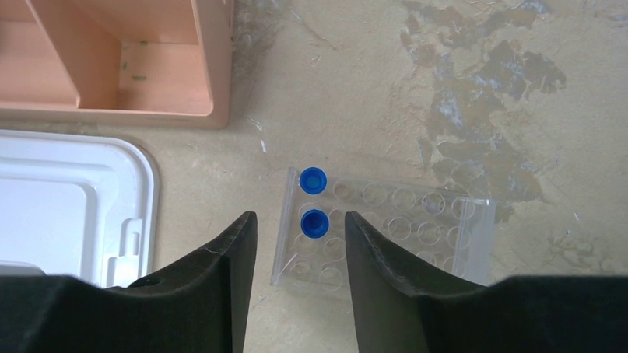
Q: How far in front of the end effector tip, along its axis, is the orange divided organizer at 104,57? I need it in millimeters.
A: 125 millimeters.
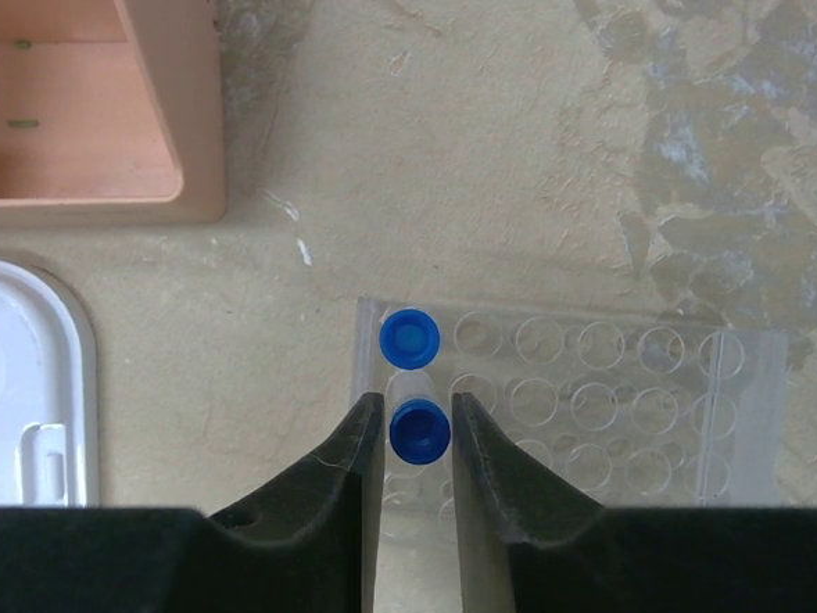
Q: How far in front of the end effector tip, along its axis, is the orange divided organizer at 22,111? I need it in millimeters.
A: 104 millimeters.
